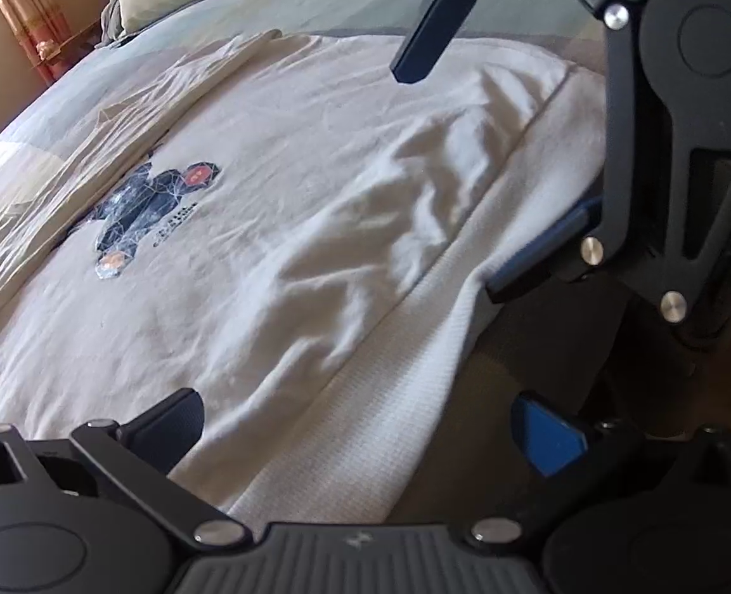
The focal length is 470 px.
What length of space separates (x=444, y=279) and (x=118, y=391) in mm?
152

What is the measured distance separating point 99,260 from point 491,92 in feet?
0.858

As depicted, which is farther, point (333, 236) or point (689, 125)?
point (333, 236)

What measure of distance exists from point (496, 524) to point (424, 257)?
131mm

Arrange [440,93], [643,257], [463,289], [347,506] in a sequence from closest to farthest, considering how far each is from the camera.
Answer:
[643,257], [347,506], [463,289], [440,93]

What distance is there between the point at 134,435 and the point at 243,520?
0.194ft

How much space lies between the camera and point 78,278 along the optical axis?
10.65 inches

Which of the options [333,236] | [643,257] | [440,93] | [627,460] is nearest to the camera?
[627,460]

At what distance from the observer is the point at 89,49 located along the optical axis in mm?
1678

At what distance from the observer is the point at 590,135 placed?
0.653 feet

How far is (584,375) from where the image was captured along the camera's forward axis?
0.176 meters

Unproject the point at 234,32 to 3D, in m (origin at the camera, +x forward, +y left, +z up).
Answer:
(0.532, 0.171, 0.345)

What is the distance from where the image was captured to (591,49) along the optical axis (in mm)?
250

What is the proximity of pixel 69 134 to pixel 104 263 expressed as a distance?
1.288 feet

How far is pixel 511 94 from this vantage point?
23.1cm

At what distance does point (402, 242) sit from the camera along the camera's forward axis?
19.1cm

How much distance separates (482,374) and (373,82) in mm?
223

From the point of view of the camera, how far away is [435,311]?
16.8 centimetres

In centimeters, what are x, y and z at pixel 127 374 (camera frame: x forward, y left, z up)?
(19.8, 11.0, -3.7)

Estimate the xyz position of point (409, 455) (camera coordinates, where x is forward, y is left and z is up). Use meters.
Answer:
(0.141, -0.014, -0.049)

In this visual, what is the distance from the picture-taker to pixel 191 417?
5.23 inches

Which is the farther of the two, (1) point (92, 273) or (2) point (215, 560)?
(1) point (92, 273)

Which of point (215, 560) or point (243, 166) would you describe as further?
point (243, 166)
